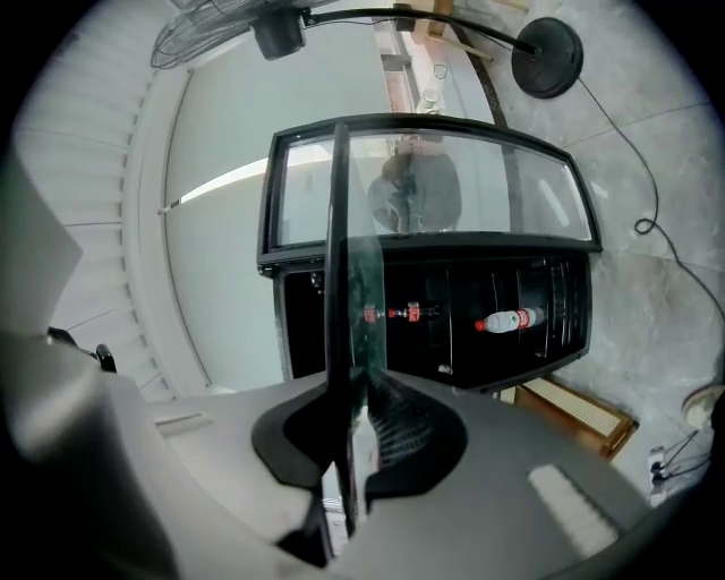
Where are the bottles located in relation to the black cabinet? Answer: The bottles are inside the black cabinet.
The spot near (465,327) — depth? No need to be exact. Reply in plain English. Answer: 62 centimeters from the camera.
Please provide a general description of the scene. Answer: A wide-angle view shows an open black cabinet with a glass door, holding a few bottles. A fan with a black stand is on the grey floor nearby, and pale walls or panels appear on the left. Part of a gripper is visible at the bottom of the view.
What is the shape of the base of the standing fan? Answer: Round, like a disc.
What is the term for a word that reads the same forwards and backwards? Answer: A palindrome.
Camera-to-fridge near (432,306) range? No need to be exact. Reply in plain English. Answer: Somewhere near 50 centimeters.
